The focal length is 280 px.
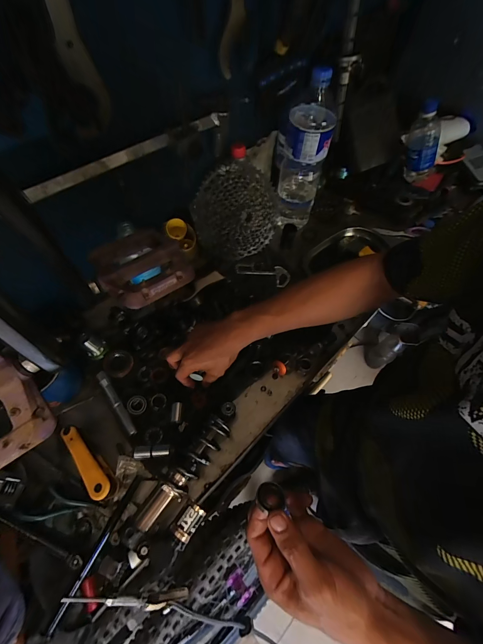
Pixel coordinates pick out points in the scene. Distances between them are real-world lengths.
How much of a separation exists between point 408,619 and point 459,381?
0.219 m

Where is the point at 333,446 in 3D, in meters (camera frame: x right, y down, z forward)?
(0.160, 0.217, 0.489)

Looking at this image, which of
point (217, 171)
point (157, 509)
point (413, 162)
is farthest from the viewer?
point (413, 162)

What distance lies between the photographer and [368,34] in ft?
2.126

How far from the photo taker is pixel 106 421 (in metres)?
0.499

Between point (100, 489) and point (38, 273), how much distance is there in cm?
36.5

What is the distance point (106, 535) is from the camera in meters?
0.405

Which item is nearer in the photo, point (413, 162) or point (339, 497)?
point (339, 497)

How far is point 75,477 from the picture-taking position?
44.5 centimetres

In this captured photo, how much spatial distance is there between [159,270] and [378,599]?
1.240 feet

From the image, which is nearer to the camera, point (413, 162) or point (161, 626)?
point (161, 626)

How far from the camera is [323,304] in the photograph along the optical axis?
414 mm

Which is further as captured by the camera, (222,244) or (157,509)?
(222,244)

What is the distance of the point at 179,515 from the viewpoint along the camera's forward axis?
1.272 ft

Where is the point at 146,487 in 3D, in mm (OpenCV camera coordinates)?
(-149, 260, 444)

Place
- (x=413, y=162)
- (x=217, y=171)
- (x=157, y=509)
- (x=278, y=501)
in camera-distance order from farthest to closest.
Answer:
(x=413, y=162)
(x=217, y=171)
(x=157, y=509)
(x=278, y=501)

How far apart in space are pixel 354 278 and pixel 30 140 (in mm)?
442

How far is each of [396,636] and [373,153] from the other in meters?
0.918

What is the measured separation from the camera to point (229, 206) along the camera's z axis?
1.902ft

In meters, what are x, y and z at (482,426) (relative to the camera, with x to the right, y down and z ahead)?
(0.176, 0.076, 0.203)

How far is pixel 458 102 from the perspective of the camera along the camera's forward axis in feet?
2.398

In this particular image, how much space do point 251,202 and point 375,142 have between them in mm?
427

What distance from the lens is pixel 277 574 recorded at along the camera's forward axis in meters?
0.254
